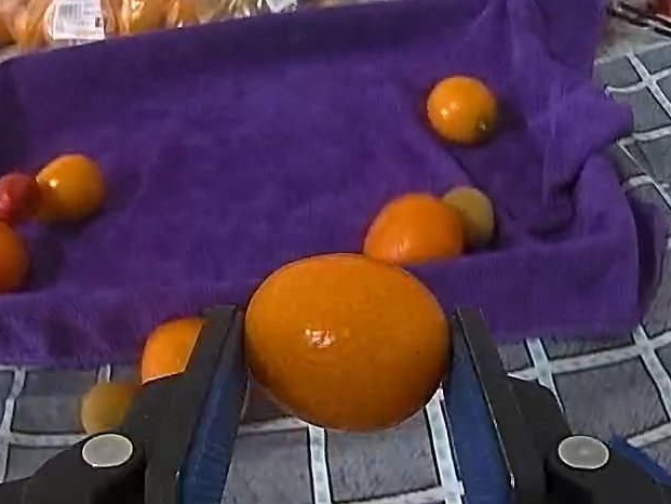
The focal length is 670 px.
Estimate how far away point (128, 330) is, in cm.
23.6
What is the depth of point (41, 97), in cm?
38.3
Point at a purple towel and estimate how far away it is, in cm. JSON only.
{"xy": [245, 145], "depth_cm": 34.6}
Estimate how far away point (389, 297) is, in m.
0.106
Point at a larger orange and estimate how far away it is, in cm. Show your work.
Location: (347, 340)
Endpoints: (245, 342), (448, 342)
Apparent span = 448 - 245 = 203 px
Physical span ≈ 3.3 cm
Distance = focal length × physical span / apparent span = 670 × 3.3 / 203 = 10.9 cm
